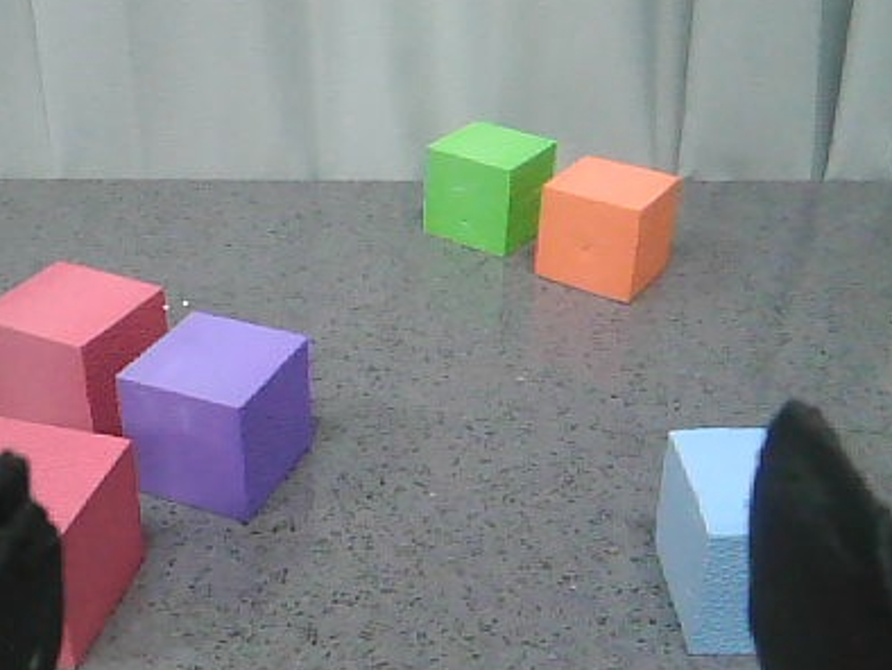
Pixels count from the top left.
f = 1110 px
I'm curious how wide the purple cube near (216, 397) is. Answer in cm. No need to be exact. 9 cm
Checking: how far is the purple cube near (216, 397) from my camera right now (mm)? 452 mm
